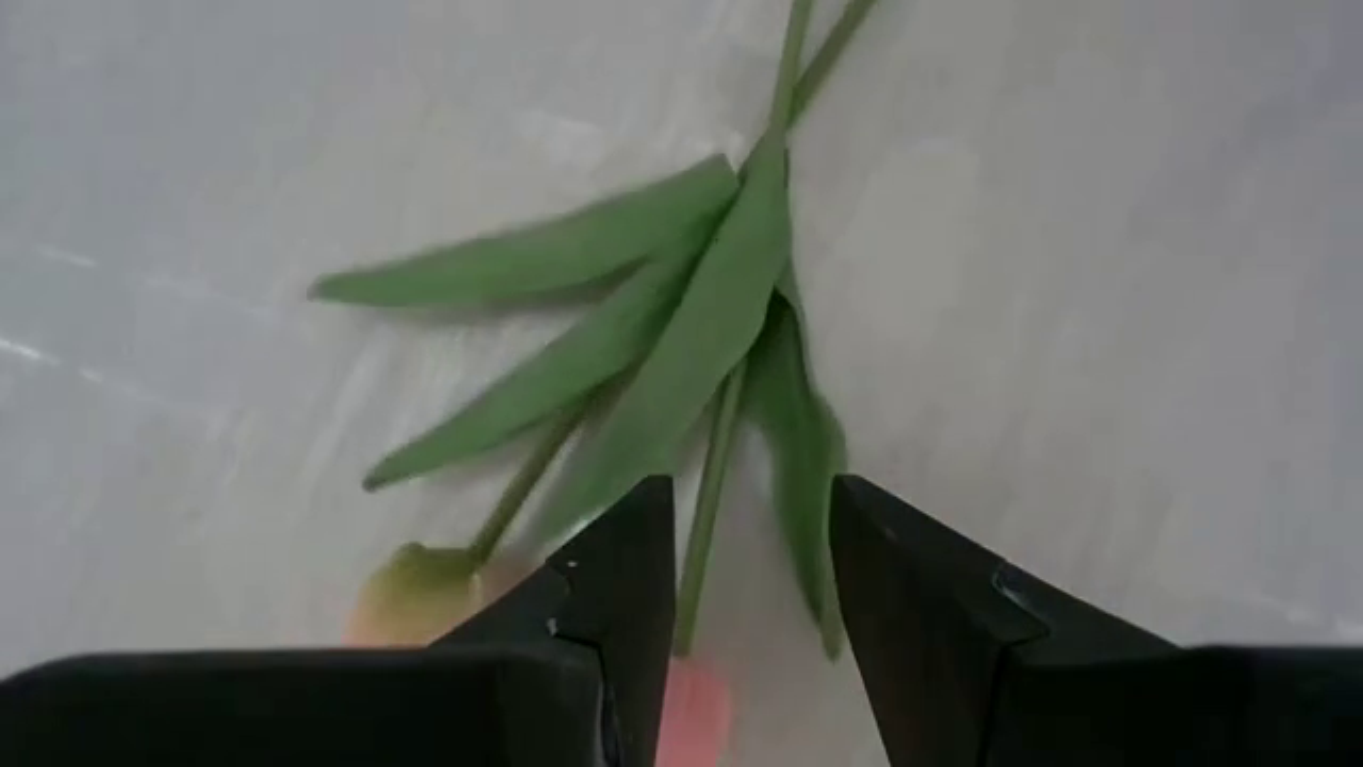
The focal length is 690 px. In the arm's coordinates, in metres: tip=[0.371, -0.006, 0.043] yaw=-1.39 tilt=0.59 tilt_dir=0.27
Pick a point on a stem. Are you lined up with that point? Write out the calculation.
Stem: at (731, 393)
Where the gripper would land: (748, 523)
Gap right in the image ≈ -0.004 m
Gap up in the image ≈ 0.028 m
Image right, in the arm's axes = (cos(yaw), sin(yaw)) = (cos(-1.39), sin(-1.39)) = (0.180, -0.984)
Image up, in the arm's axes = (-sin(yaw), cos(yaw)) = (0.984, 0.180)
Move = gap right * image right + gap up * image up = -0.004 * (0.180, -0.984) + 0.028 * (0.984, 0.180) = (0.027, 0.009) m
Target = tip + move = (0.371, -0.006) + (0.027, 0.009) = (0.398, 0.003) m
Distance to move = sqrt(0.027^2 + 0.009^2) = 0.028 m
Lined up (within 0.02 m)? 0.028 >= 0.02, so no
